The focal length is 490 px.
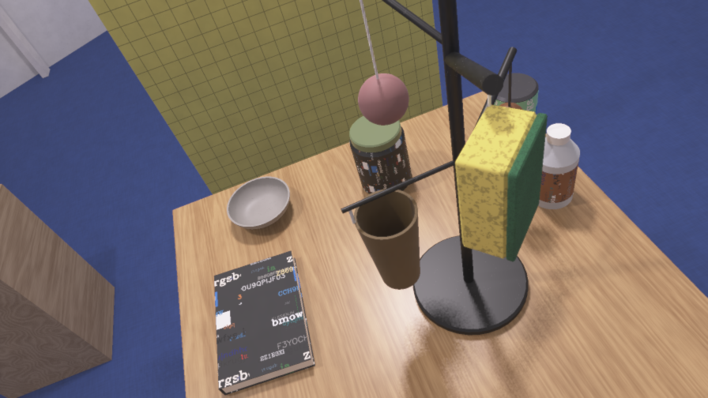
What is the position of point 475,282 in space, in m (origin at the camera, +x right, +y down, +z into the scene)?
(0.165, 0.114, 0.671)

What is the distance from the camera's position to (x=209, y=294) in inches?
30.39

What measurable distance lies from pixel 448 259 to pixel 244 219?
36.2 centimetres

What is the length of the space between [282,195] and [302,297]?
0.689 feet

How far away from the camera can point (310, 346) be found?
675mm

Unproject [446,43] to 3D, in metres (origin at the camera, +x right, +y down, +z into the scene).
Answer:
(0.076, -0.127, 0.402)

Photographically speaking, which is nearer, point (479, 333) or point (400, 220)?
point (400, 220)

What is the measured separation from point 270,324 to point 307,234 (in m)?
0.175

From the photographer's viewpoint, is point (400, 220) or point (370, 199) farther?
point (400, 220)

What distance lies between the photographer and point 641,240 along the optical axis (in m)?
0.675

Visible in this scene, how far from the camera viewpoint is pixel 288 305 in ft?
2.304

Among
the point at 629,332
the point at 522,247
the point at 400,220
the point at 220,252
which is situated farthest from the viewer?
the point at 220,252

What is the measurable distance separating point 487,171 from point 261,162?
1.096 m

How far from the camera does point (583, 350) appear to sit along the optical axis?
1.955ft

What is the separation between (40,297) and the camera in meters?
1.478

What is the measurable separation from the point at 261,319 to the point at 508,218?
0.477 meters

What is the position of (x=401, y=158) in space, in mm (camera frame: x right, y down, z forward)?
(74, -64, 774)

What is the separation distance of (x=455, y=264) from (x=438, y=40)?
1.213 feet

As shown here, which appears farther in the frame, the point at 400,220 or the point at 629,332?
the point at 629,332

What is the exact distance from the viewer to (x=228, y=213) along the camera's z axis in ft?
2.743

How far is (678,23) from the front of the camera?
2284mm

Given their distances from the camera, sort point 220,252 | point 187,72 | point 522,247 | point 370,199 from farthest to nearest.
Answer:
point 187,72 > point 220,252 > point 522,247 > point 370,199

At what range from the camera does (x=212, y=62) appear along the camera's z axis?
1099mm
